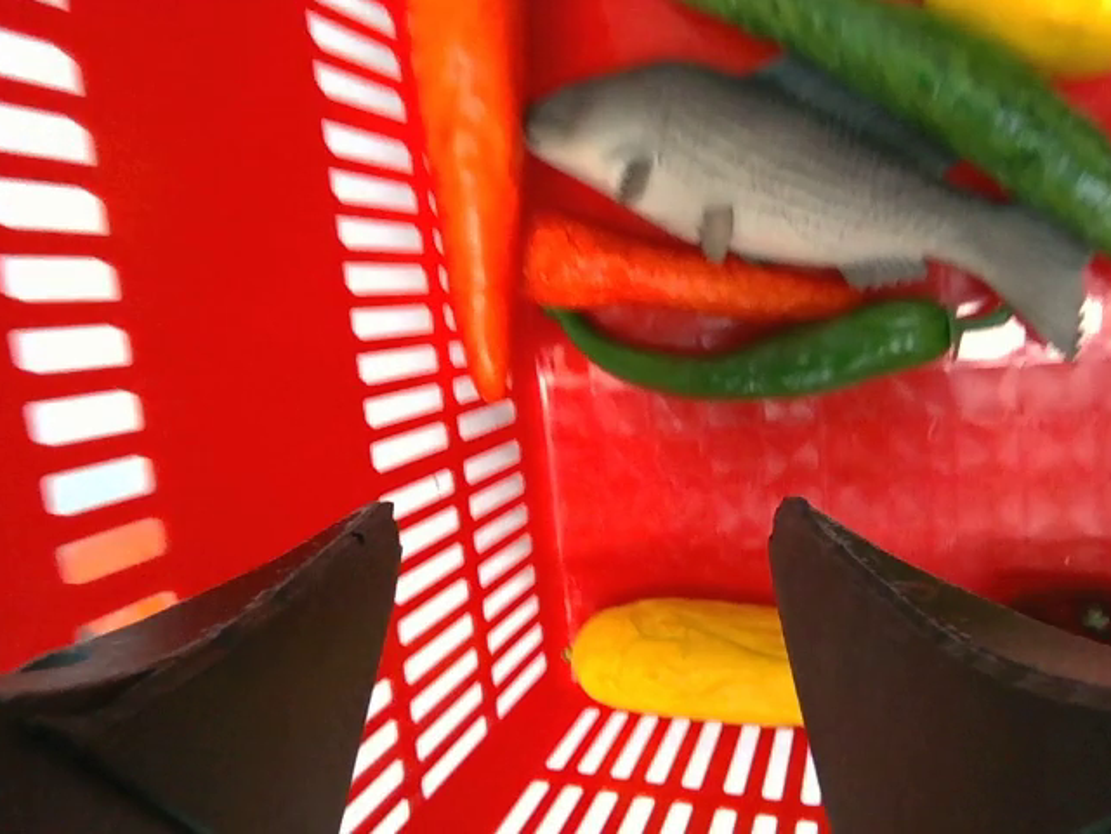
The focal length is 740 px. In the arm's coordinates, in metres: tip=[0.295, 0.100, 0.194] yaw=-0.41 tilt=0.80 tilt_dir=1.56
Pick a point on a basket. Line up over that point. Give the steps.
Basket: at (167, 209)
Where the gripper would land: (735, 404)
Error right in the image ≈ -0.109 m
Error up in the image ≈ 0.064 m
Image right, in the arm's axes = (cos(yaw), sin(yaw)) = (cos(-0.41), sin(-0.41)) = (0.917, -0.399)
Image up, in the arm's axes = (-sin(yaw), cos(yaw)) = (0.399, 0.917)
Move = error right · image right + error up · image up = -0.109 · (0.917, -0.399) + 0.064 · (0.399, 0.917) = (-0.074, 0.102) m
New position = tip + move = (0.295, 0.100) + (-0.074, 0.102) = (0.221, 0.202) m
Distance to move = √((-0.074)² + 0.102²) = 0.126 m
Lined up before moving (within 0.02 m)? 0.126 ≥ 0.02, so no
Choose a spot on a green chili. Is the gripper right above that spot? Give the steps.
Green chili: at (773, 357)
Where the gripper would land: (735, 404)
Error right in the image ≈ 0.018 m
Error up in the image ≈ 0.021 m
Image right, in the arm's axes = (cos(yaw), sin(yaw)) = (cos(-0.41), sin(-0.41)) = (0.917, -0.399)
Image up, in the arm's axes = (-sin(yaw), cos(yaw)) = (0.399, 0.917)
Move = error right · image right + error up · image up = 0.018 · (0.917, -0.399) + 0.021 · (0.399, 0.917) = (0.025, 0.012) m
New position = tip + move = (0.295, 0.100) + (0.025, 0.012) = (0.320, 0.112) m
Distance to move = √(0.025² + 0.012²) = 0.028 m
Lined up (within 0.02 m)? 0.028 ≥ 0.02, so no
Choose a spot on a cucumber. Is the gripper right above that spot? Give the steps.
Cucumber: at (983, 122)
Where the gripper would land: (735, 404)
Error right in the image ≈ 0.080 m
Error up in the image ≈ 0.092 m
Image right, in the arm's axes = (cos(yaw), sin(yaw)) = (cos(-0.41), sin(-0.41)) = (0.917, -0.399)
Image up, in the arm's axes = (-sin(yaw), cos(yaw)) = (0.399, 0.917)
Move = error right · image right + error up · image up = 0.080 · (0.917, -0.399) + 0.092 · (0.399, 0.917) = (0.110, 0.052) m
New position = tip + move = (0.295, 0.100) + (0.110, 0.052) = (0.405, 0.152) m
Distance to move = √(0.110² + 0.052²) = 0.122 m
Lined up (within 0.02 m)? 0.122 ≥ 0.02, so no
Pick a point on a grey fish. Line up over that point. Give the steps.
Grey fish: at (792, 174)
Where the gripper would land: (735, 404)
Error right in the image ≈ 0.024 m
Error up in the image ≈ 0.082 m
Image right, in the arm's axes = (cos(yaw), sin(yaw)) = (cos(-0.41), sin(-0.41)) = (0.917, -0.399)
Image up, in the arm's axes = (-sin(yaw), cos(yaw)) = (0.399, 0.917)
Move = error right · image right + error up · image up = 0.024 · (0.917, -0.399) + 0.082 · (0.399, 0.917) = (0.055, 0.066) m
New position = tip + move = (0.295, 0.100) + (0.055, 0.066) = (0.350, 0.166) m
Distance to move = √(0.055² + 0.066²) = 0.086 m
Lined up before moving (within 0.02 m)? 0.086 ≥ 0.02, so no
